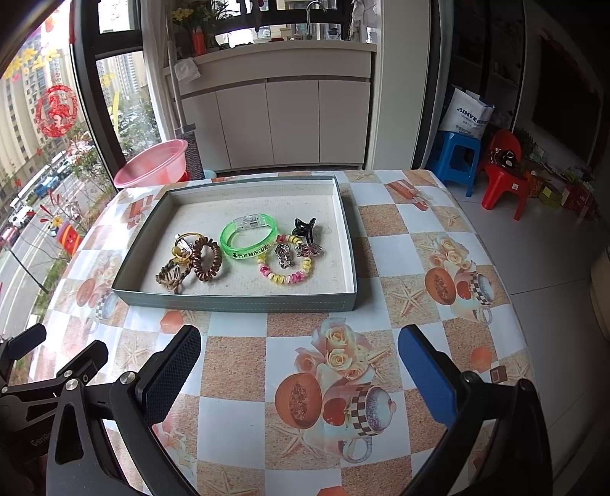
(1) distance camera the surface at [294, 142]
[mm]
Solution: About 1299 millimeters.
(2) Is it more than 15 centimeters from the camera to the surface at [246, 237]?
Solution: Yes.
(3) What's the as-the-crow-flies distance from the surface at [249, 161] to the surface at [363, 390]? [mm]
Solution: About 1491 millimeters.
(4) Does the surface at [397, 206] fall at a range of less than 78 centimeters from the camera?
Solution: Yes.
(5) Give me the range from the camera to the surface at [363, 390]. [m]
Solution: About 0.184 meters.
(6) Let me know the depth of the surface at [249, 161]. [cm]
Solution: About 140.9 centimeters.
